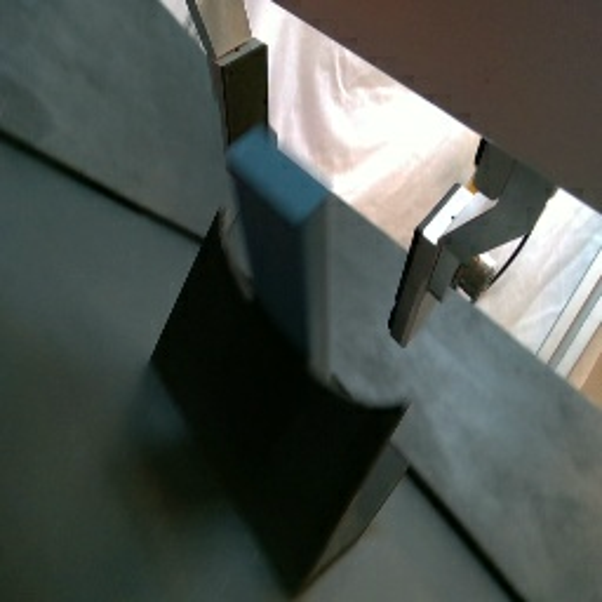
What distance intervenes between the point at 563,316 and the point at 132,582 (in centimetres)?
53.8

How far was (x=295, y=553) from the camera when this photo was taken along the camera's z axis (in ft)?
0.487

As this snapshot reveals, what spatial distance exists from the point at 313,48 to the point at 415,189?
1.105 feet

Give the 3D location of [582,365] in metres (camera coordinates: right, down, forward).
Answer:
(0.360, 0.058, 0.456)

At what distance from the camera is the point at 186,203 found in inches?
17.67

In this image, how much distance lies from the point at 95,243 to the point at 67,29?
183mm

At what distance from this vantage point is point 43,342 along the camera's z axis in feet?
0.519

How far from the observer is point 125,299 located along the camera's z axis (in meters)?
0.236

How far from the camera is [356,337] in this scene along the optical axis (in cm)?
41.9

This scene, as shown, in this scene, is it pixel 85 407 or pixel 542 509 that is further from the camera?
pixel 542 509

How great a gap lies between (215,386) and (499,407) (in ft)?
1.060

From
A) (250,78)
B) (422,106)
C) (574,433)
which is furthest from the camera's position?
(422,106)

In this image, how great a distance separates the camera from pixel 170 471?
15.2 cm

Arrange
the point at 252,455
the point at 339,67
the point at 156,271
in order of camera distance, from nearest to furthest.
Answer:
the point at 252,455
the point at 156,271
the point at 339,67

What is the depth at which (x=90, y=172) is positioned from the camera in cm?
34.4

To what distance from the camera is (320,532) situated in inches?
5.69

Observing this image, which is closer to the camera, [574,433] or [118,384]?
[118,384]

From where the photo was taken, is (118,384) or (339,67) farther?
(339,67)

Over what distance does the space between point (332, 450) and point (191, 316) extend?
92 millimetres

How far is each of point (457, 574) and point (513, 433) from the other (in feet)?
0.503

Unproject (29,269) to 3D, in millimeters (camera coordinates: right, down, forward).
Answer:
(-138, -13, 190)

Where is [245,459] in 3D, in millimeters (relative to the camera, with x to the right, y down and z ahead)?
(-22, 53, 166)

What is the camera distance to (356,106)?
27.04 inches
